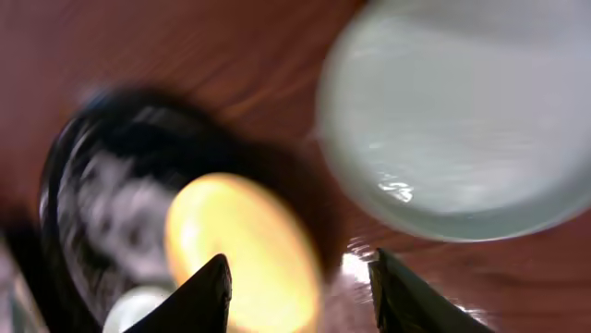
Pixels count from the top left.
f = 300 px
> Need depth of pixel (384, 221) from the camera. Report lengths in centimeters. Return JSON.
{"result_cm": 25.2}
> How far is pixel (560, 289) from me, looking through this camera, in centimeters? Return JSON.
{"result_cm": 21.6}
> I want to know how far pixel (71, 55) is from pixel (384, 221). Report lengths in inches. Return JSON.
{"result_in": 15.4}
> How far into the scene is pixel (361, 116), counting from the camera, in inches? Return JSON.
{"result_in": 9.5}
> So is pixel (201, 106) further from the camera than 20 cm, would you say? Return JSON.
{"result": true}
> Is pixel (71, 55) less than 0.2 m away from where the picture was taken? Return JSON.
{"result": false}
